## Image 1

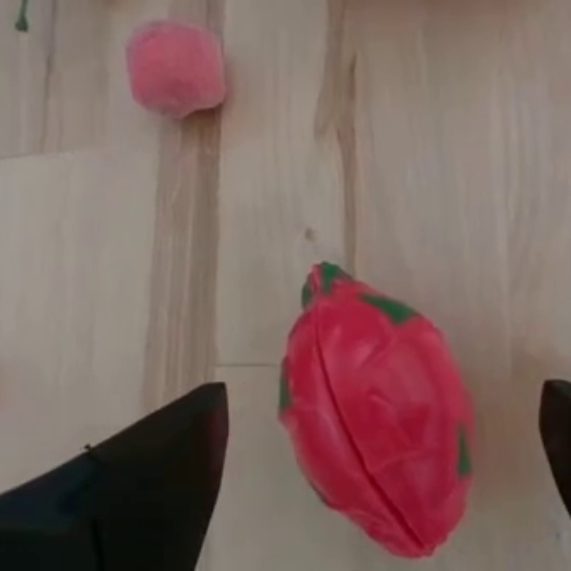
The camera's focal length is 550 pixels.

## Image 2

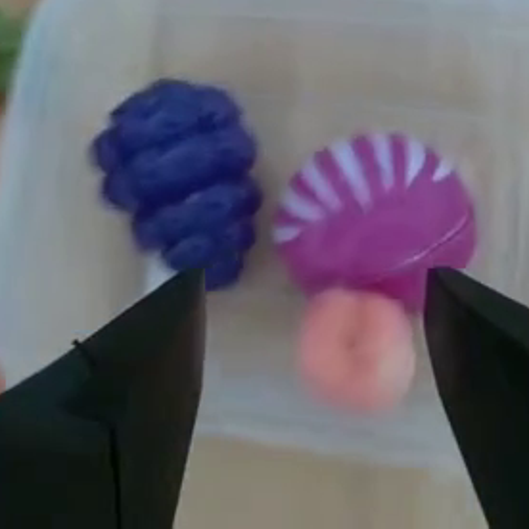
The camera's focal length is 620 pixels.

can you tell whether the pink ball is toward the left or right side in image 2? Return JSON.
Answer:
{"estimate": "right"}
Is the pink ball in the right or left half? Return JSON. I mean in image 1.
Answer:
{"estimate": "left"}
